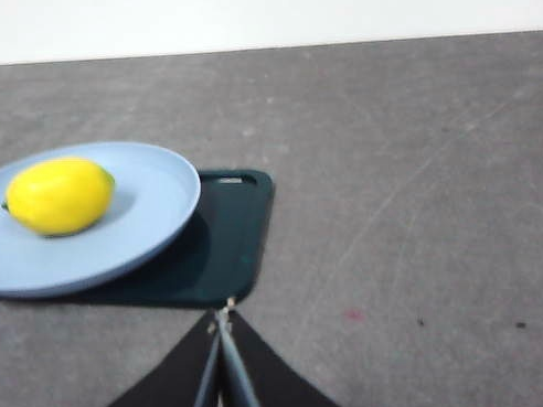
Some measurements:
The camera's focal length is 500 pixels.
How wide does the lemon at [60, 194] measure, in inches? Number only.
2.8
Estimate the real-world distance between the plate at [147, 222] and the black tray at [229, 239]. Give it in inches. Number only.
2.6
